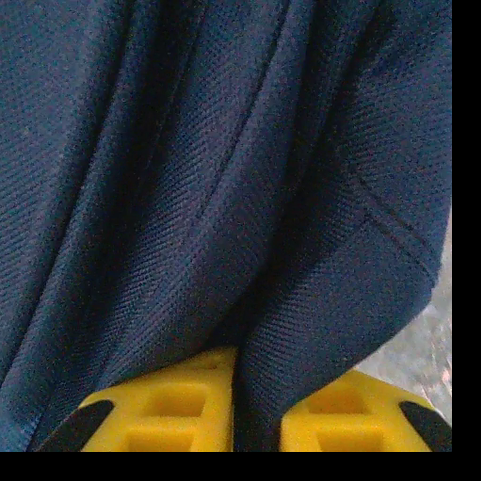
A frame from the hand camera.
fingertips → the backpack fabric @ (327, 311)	4.1 centimeters
